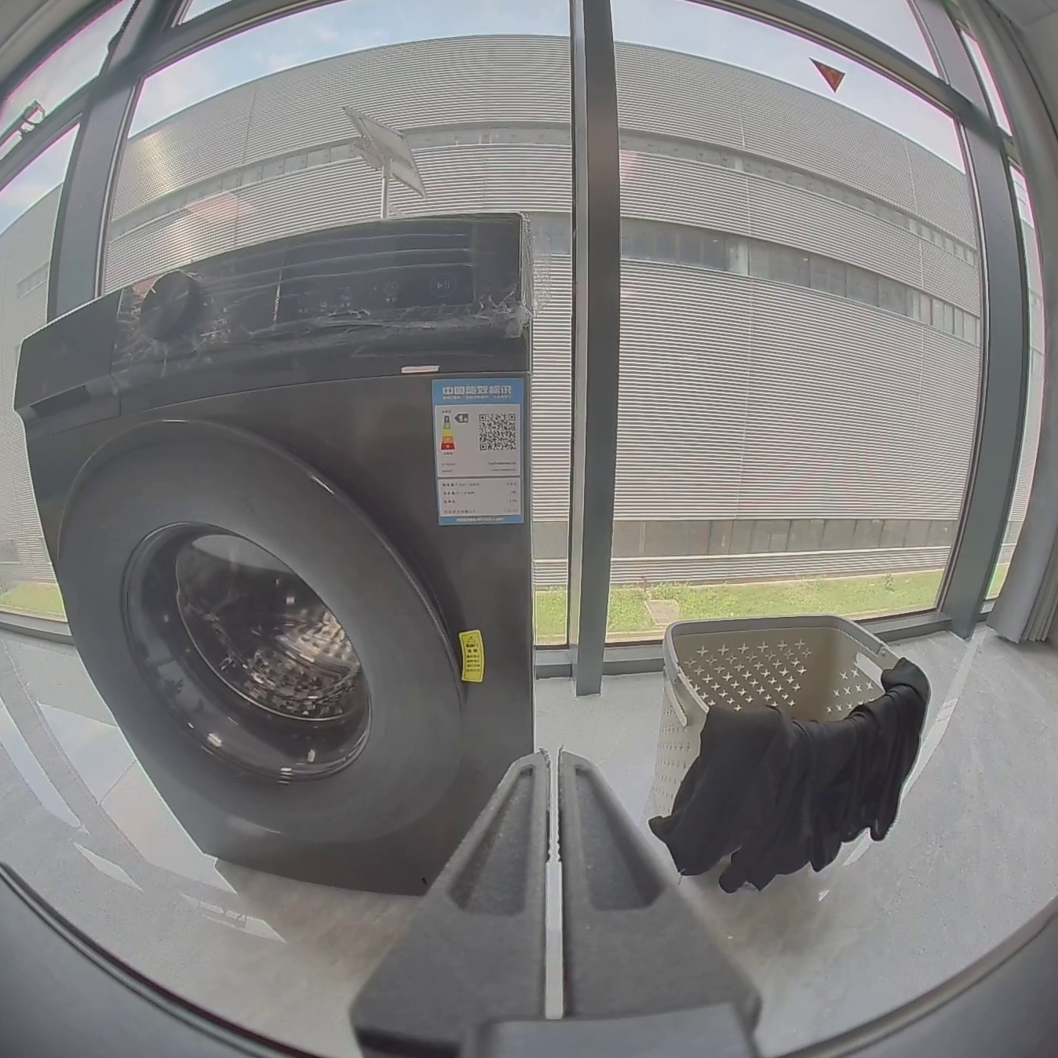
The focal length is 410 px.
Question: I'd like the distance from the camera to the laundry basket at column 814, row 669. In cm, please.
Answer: Approximately 66.5 centimetres.

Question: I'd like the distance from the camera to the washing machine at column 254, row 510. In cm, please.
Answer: Approximately 26.4 centimetres.

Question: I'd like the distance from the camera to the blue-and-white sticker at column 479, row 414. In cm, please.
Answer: Approximately 28.3 centimetres.

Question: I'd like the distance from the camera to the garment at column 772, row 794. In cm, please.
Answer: Approximately 39.0 centimetres.

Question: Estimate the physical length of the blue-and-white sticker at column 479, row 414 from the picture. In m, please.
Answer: That's around 0.107 metres.

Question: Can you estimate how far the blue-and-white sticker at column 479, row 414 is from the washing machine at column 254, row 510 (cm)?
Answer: About 18.2 centimetres.

